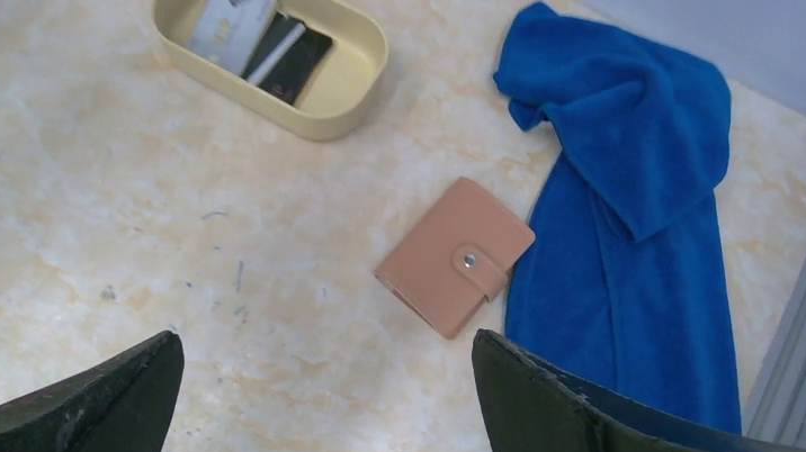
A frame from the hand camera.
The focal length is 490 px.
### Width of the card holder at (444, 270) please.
10.6cm.

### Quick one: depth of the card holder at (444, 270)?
35.4cm.

